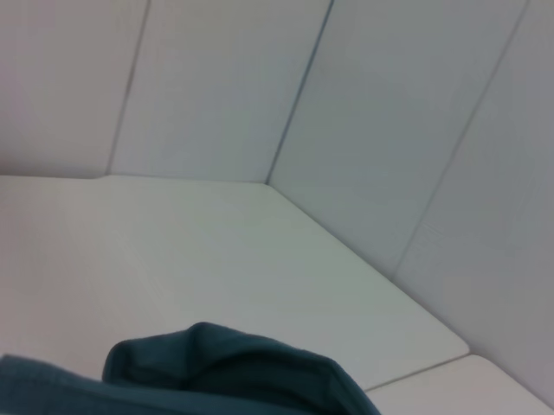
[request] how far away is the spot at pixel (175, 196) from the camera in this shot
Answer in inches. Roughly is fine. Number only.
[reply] 39
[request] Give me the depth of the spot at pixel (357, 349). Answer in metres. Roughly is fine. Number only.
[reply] 0.74
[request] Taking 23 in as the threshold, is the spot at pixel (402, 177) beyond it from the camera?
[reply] Yes
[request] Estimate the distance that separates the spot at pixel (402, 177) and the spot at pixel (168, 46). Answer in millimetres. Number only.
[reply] 478
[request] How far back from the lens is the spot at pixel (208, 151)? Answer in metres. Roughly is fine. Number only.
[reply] 1.08
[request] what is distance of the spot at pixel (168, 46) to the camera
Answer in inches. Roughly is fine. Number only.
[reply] 36
